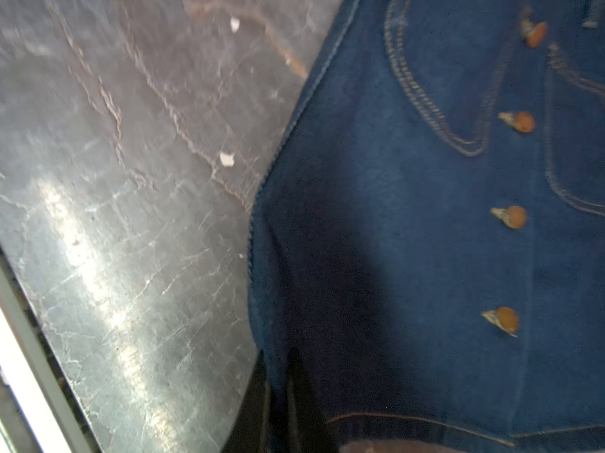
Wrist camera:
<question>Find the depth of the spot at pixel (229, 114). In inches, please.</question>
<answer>5.8</answer>
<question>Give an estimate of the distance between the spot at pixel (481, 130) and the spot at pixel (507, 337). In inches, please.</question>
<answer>4.9</answer>
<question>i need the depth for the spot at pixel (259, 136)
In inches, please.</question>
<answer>6.0</answer>
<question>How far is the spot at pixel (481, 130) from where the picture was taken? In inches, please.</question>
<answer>7.3</answer>
